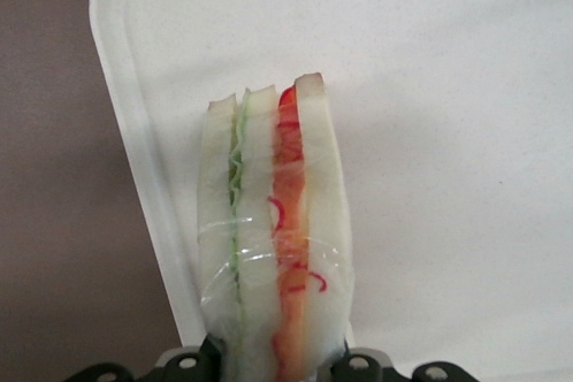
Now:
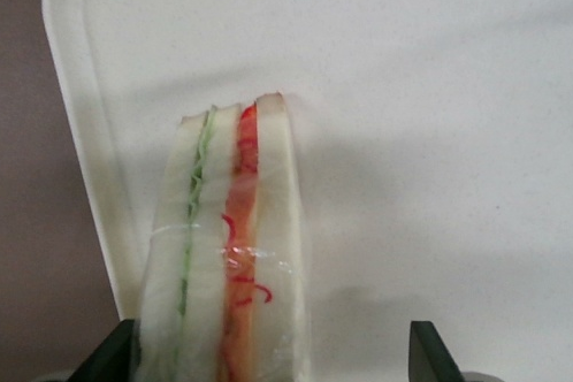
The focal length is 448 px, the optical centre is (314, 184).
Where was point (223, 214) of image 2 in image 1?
[272, 201]
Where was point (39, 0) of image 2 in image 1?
[82, 8]
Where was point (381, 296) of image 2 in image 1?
[400, 264]
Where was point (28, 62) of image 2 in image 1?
[72, 65]
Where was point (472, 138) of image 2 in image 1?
[478, 123]
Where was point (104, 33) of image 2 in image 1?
[144, 37]
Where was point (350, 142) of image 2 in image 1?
[370, 129]
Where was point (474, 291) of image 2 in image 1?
[481, 257]
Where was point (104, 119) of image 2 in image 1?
[146, 115]
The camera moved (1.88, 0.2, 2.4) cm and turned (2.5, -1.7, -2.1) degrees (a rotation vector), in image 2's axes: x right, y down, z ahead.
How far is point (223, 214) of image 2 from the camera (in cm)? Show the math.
Same point in image 1: (272, 201)
Lens distortion: small
Corrected for the turn = (272, 201) rotated by (-2.5, 1.7, 2.1) degrees = (284, 219)
Disparity in x = 284 − 223 = 61 px
Pixels from centre = 284 − 314 = -30 px
Depth = (focal length × move right − pixels from centre × move ahead) ÷ disparity = (448 × 1.88 − (-30) × 2.4) ÷ 61 = (842.24 − (-72)) ÷ 61 = 914.24 ÷ 61 = 15.0 cm
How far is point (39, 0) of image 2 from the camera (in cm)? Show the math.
Same point in image 1: (82, 8)
Lens distortion: small
Corrected for the turn = (82, 8) rotated by (-2.5, 1.7, 2.1) degrees = (108, 25)
Disparity in x = 108 − 39 = 69 px
Pixels from centre = 108 − 314 = -206 px
Depth = (focal length × move right − pixels from centre × move ahead) ÷ disparity = (448 × 1.88 − (-206) × 2.4) ÷ 69 = (842.24 − (-494.4)) ÷ 69 = 1336.64 ÷ 69 = 19.4 cm
